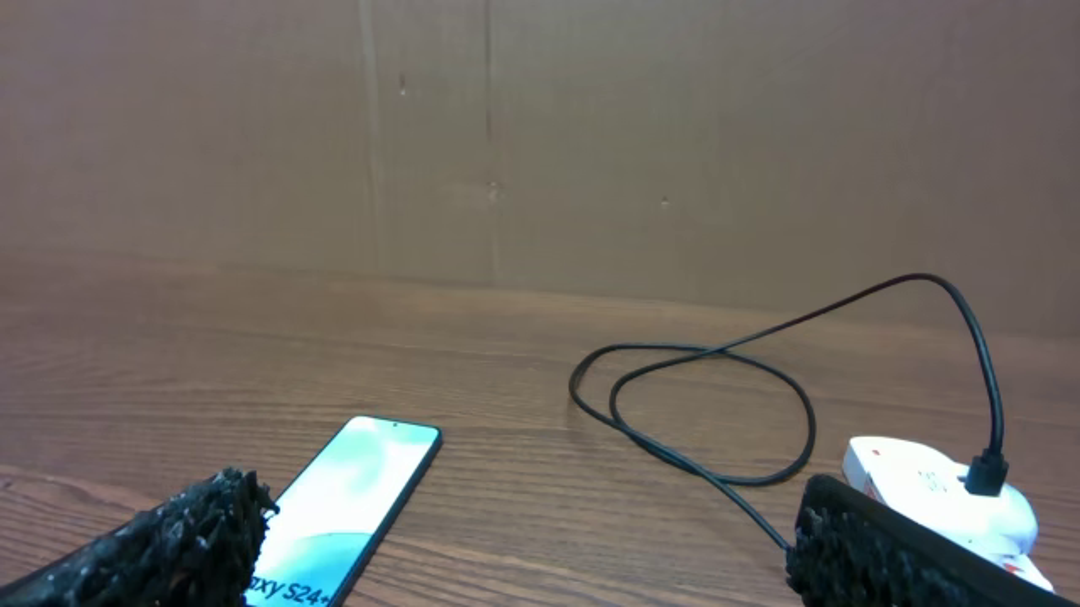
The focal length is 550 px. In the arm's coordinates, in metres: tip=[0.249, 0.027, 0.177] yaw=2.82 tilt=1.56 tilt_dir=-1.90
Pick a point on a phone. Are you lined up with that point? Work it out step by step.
Phone: pixel (346, 496)
Going straight down, the gripper lands: below the image
Gap right in the image ≈ -0.117 m
Gap up in the image ≈ 0.188 m
Image right, in the arm's axes = (cos(yaw), sin(yaw)) = (cos(2.82), sin(2.82)) = (-0.949, 0.316)
Image up, in the arm's axes = (-sin(yaw), cos(yaw)) = (-0.316, -0.949)
Move = gap right · image right + gap up · image up = -0.117 · (-0.949, 0.316) + 0.188 · (-0.316, -0.949) = (0.052, -0.215) m
New position = tip + move = (0.249, 0.027) + (0.052, -0.215) = (0.301, -0.188) m
Distance to move = √(0.052² + (-0.215)²) = 0.221 m
Lined up (within 0.02 m)? 0.221 ≥ 0.02, so no
